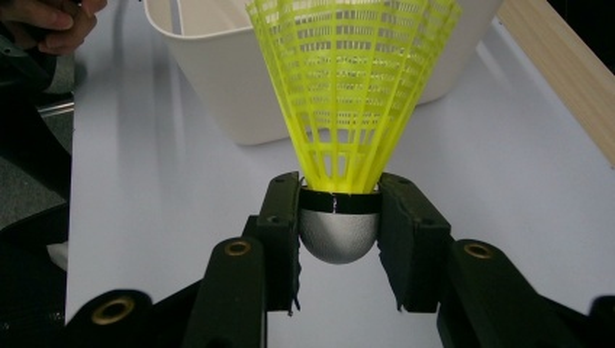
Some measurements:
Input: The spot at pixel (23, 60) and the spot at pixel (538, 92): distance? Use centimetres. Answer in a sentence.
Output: The direct distance between the spot at pixel (23, 60) and the spot at pixel (538, 92) works out to 44.8 cm.
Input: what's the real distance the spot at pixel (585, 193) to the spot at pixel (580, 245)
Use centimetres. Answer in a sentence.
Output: The 3D distance between the spot at pixel (585, 193) and the spot at pixel (580, 245) comes to 5.1 cm.
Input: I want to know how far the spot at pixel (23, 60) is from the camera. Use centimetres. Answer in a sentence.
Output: The spot at pixel (23, 60) has a depth from the camera of 20.7 cm.
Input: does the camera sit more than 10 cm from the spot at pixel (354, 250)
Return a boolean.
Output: False
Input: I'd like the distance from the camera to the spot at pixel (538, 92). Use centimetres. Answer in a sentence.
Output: The z-distance from the camera to the spot at pixel (538, 92) is 32.9 cm.
